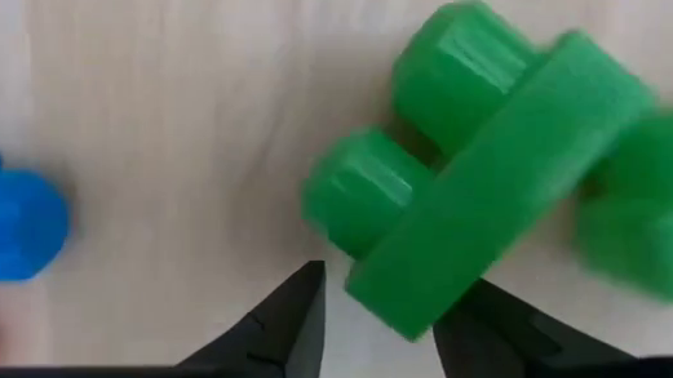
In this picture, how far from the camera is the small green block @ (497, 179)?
7.2 cm
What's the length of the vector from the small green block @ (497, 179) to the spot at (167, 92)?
8.6 cm
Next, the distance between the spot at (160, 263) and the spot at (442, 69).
9.3 cm
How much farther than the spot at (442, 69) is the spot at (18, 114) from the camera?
3.8 cm
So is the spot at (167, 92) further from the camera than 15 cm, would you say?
no
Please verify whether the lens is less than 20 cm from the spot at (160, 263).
yes
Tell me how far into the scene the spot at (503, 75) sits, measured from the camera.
7.2 cm
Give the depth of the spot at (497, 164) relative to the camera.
7.1 cm
